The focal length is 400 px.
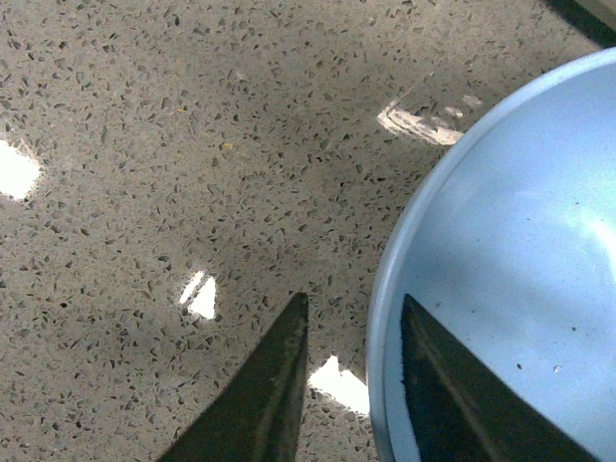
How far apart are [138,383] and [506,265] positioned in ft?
0.415

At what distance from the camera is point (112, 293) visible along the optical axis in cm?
12.5

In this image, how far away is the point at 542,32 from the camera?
0.449 ft

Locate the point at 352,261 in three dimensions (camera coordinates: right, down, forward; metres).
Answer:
(0.015, 0.010, 0.132)

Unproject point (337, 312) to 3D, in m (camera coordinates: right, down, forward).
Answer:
(0.010, 0.027, 0.131)

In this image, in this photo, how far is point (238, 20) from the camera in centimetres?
12.8

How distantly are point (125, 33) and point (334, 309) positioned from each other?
11.0 centimetres

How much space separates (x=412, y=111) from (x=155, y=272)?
0.326 feet

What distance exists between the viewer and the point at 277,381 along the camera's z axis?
0.069 metres

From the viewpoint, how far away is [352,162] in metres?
0.132

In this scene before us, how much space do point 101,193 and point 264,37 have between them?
0.072 meters

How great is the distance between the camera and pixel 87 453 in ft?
0.408

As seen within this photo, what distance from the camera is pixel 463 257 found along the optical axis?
0.425 ft

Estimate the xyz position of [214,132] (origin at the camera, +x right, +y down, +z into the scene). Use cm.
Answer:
(-3.0, -3.1, 12.7)

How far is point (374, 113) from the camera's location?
0.434ft

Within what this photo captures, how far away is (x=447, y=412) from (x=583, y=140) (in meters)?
0.086

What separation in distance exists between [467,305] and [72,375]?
0.423 ft

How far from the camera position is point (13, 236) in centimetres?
12.2
